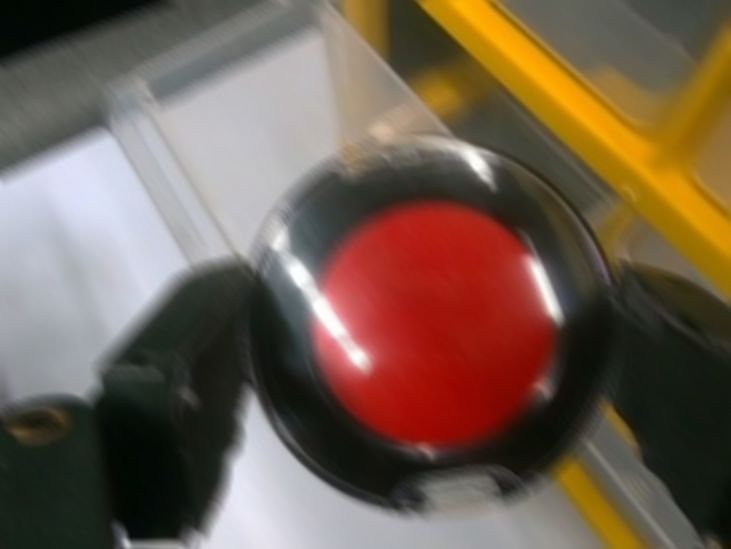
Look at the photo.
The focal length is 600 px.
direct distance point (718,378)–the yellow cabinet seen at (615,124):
9.1 cm
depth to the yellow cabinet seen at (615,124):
14.2 cm
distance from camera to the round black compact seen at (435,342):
8.4 cm
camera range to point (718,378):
6.7 cm
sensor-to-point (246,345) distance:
8.7 cm
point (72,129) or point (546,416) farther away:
point (72,129)
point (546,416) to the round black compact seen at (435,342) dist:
1.9 cm
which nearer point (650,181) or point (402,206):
point (402,206)
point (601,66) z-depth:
13.8 cm
